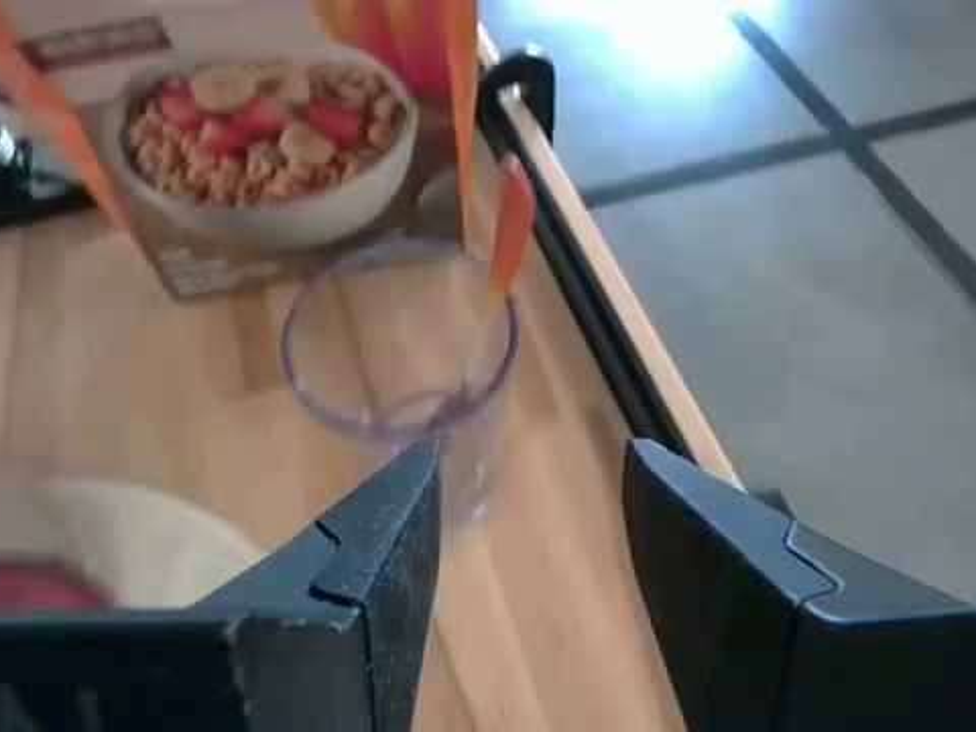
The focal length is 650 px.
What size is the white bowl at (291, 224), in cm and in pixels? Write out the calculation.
Physical span ≈ 16.3 cm
Opposite edges: (109, 156), (413, 141)
Apparent span = √((413 − 109)² + (156 − 141)²) = 304 px
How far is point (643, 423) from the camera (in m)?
0.372
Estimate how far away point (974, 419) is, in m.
1.301
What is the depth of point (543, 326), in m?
0.422
